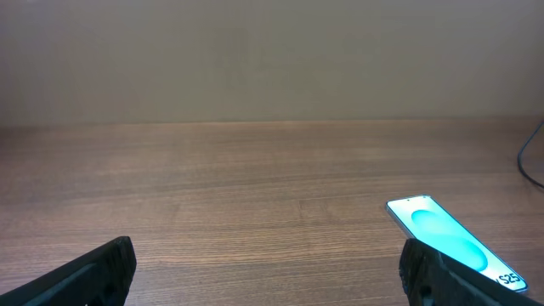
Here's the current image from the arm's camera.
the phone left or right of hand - right
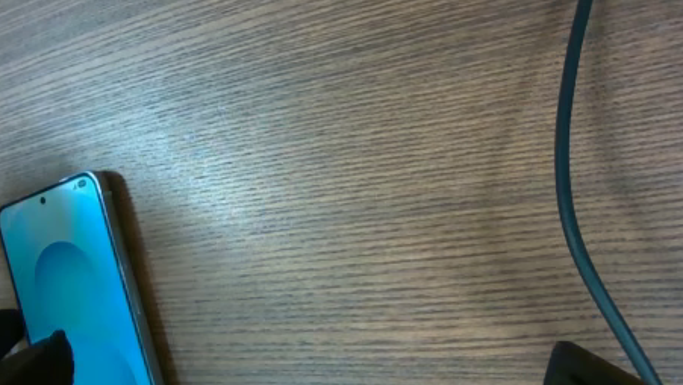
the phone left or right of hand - left
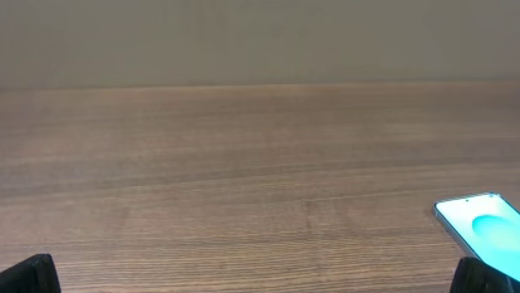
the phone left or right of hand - right
